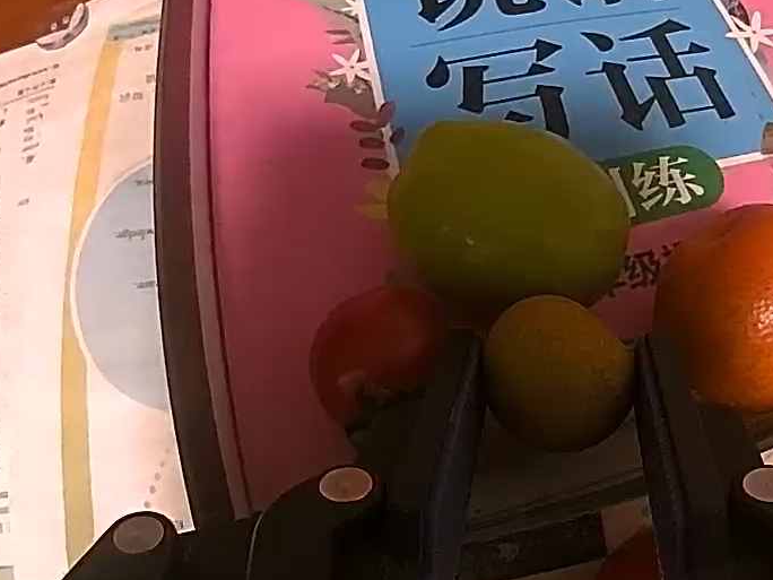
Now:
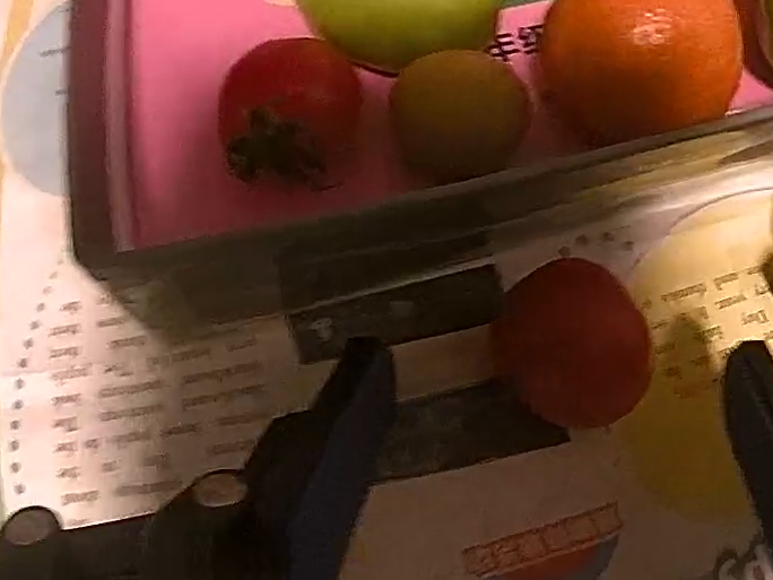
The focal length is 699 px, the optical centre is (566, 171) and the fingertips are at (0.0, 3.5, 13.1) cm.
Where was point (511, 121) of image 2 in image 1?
[619, 390]
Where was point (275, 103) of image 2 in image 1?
[380, 377]
